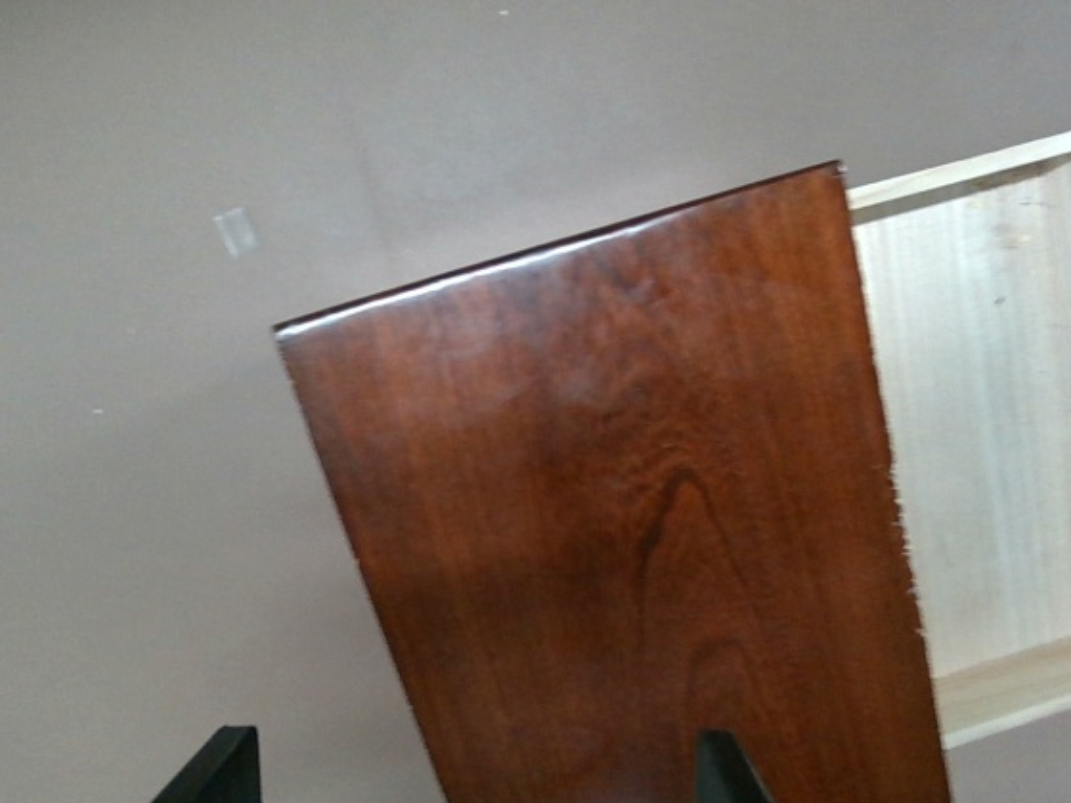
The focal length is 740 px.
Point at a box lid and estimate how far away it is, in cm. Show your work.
Position in the image: (626, 526)
Endpoints: (385, 636), (892, 487)
Apparent size = √((892 - 385)² + (636 - 487)²) = 528 px
Real size ≈ 25.0 cm
Depth = focal length · real size / apparent size = 740 · 25.0 / 528 = 35.0 cm
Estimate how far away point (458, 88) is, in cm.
49.3
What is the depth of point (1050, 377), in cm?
43.8
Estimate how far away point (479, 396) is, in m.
0.330
